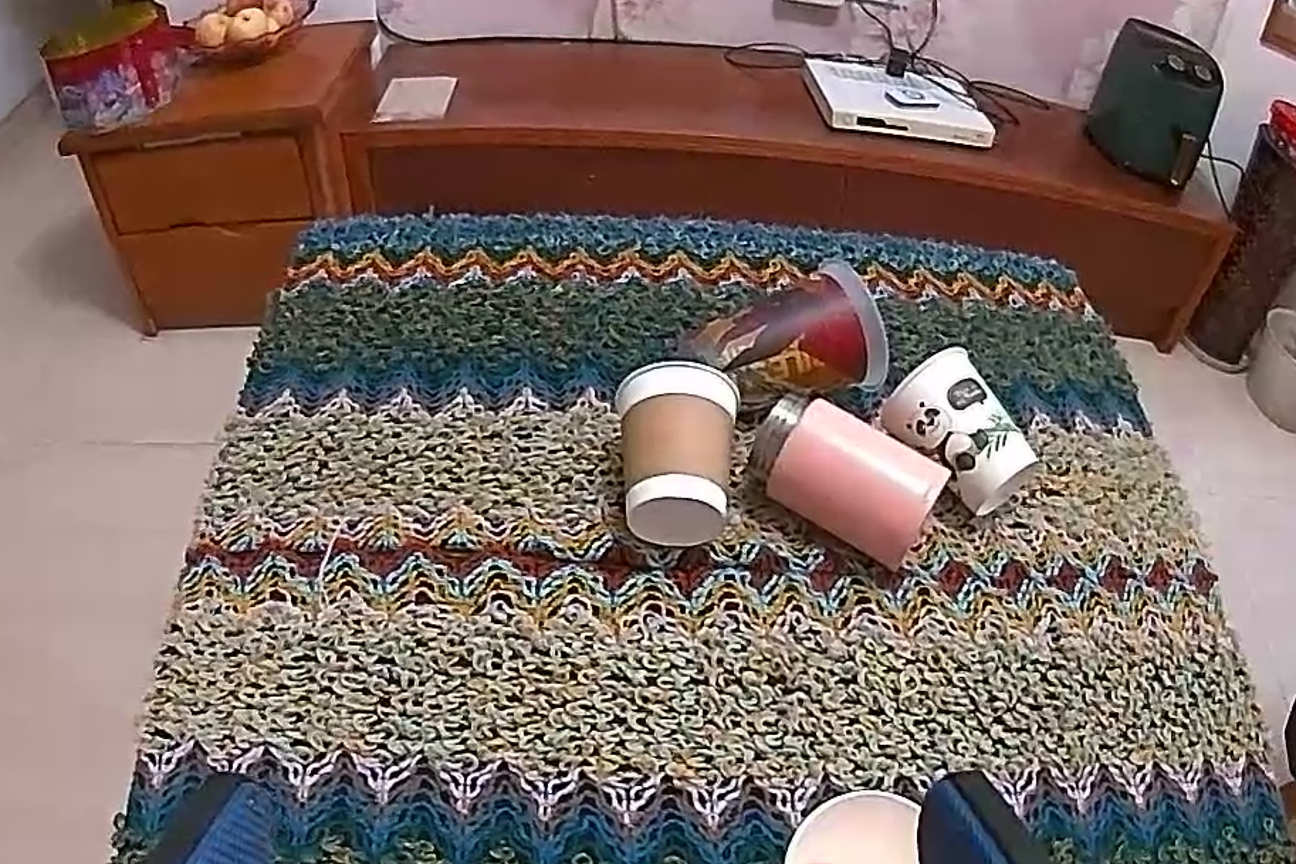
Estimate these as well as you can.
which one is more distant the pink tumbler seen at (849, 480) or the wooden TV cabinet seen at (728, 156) the wooden TV cabinet
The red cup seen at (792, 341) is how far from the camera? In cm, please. ~50.2 centimeters
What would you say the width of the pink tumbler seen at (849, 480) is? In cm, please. ~6.4 centimeters
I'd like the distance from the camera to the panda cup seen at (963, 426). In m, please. ~0.472 meters
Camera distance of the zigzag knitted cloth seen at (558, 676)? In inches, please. ~17.4 inches
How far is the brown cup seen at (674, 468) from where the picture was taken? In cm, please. ~44.7 centimeters
